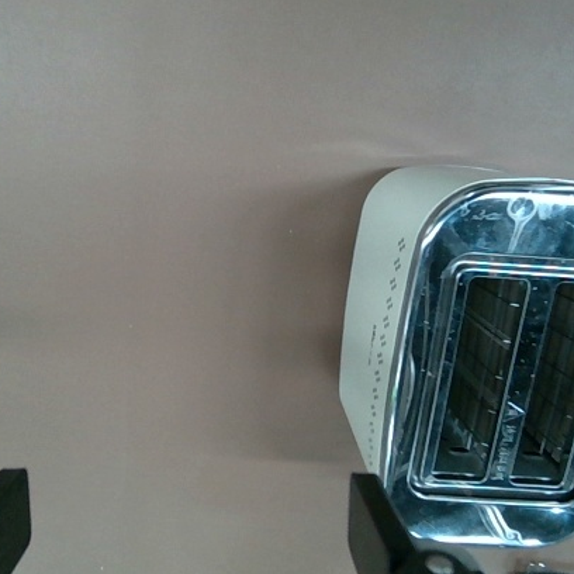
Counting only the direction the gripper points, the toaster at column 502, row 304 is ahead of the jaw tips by 7 inches.
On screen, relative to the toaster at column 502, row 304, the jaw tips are lower.
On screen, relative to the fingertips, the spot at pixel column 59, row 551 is lower.
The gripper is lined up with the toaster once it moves 7 inches right and 1 inch up.
